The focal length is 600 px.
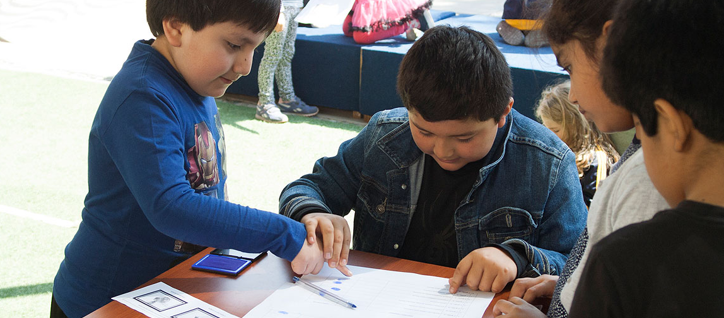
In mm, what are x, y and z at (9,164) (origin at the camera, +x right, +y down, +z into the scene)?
(-1921, 33, 3247)

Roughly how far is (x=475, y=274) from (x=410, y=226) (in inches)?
13.0

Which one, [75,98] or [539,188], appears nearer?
[539,188]

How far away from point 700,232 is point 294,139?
3.34 m

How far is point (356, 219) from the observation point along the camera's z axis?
1381mm

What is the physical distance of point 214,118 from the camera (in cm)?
135

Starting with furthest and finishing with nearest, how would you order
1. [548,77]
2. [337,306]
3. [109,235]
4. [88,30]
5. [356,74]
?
[88,30] → [356,74] → [548,77] → [109,235] → [337,306]

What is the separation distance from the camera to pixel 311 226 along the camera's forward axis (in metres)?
1.13

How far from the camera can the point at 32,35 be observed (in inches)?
241

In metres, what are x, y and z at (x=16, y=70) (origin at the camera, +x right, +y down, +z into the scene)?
(-2.91, -0.74, 5.02)

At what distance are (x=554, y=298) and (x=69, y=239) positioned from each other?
2204 millimetres

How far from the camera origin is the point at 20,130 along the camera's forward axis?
3.74 meters

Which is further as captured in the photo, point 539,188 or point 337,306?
point 539,188

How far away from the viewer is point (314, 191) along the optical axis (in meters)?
1.31

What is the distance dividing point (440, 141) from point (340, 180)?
11.1 inches

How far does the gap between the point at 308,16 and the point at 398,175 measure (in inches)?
134

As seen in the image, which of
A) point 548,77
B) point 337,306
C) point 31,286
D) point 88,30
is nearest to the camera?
point 337,306

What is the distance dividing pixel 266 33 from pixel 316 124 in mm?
2906

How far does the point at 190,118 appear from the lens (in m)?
1.19

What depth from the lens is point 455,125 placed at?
117 centimetres

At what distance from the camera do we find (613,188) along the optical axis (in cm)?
81

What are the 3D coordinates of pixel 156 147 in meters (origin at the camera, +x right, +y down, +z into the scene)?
(-0.35, -0.02, 1.03)
